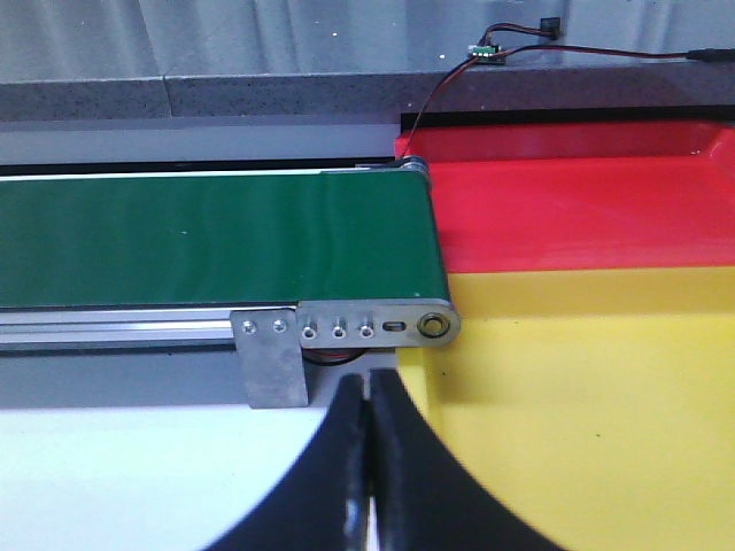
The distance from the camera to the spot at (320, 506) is 70 millimeters.
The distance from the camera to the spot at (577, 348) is 342 millimeters.
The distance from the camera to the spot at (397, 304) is 277 millimeters.
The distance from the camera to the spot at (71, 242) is 335 millimeters.
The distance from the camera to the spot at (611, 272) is 358 millimeters.
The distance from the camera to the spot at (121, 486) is 279 millimeters.
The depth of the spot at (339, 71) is 526 millimeters.
